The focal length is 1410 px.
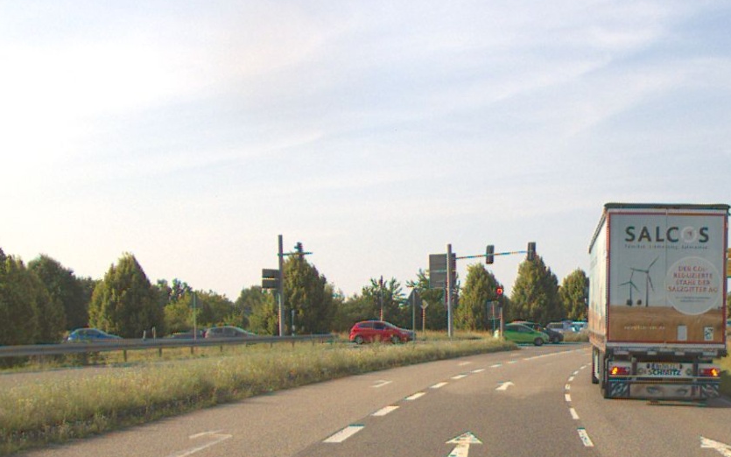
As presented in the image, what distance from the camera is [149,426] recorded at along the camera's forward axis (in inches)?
884

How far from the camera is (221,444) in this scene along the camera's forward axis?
62.3 ft

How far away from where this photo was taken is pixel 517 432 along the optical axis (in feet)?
68.8

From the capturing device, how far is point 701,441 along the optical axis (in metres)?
19.2

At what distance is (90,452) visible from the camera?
58.4 feet

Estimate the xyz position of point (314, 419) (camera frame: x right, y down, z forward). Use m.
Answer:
(-0.86, 3.08, 23.95)

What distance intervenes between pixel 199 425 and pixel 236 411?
363cm

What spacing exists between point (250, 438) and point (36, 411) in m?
2.90

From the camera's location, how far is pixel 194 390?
28.4 metres

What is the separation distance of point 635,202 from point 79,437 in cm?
1348

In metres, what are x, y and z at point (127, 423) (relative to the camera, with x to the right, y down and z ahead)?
(-3.69, 2.90, 22.36)

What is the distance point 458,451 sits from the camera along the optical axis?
17736 mm

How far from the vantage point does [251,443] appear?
1905 centimetres

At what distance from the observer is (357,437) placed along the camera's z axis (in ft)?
65.6

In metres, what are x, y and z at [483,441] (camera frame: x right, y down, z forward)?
(1.61, 2.79, 19.27)
